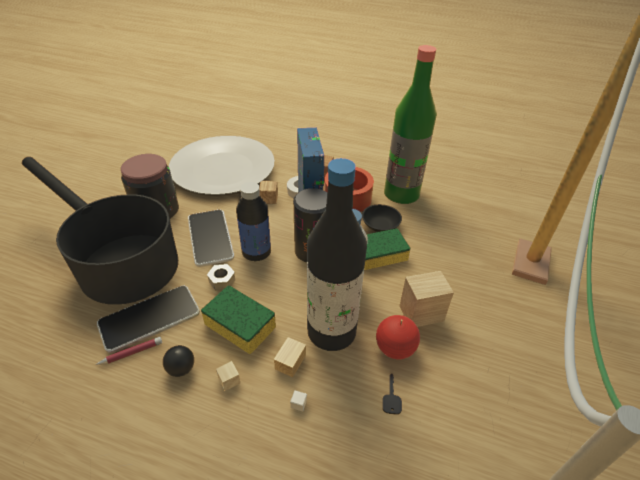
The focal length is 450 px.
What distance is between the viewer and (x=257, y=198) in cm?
73.2

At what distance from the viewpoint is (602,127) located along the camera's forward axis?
613 millimetres

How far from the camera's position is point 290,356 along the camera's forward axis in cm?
63.2

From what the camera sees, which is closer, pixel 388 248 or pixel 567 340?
pixel 567 340

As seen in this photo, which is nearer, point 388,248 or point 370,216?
point 388,248

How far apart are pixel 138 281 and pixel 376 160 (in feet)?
1.95

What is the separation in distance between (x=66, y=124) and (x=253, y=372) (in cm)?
88.6

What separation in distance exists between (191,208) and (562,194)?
66.7 cm

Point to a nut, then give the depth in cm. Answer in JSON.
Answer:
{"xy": [219, 273], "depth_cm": 76.9}

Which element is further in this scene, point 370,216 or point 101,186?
point 101,186

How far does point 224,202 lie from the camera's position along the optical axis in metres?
0.92

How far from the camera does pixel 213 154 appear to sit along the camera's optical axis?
104.8cm

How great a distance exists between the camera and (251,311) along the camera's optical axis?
0.68 meters

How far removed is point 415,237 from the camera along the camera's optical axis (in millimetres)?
857

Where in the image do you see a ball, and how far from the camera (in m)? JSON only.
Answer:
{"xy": [178, 361], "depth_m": 0.609}

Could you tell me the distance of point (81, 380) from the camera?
628 millimetres

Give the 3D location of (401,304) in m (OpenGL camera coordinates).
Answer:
(0.131, -0.103, -0.724)

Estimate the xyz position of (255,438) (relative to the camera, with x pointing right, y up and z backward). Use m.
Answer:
(-0.082, -0.252, -0.573)

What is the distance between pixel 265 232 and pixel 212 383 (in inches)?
10.32
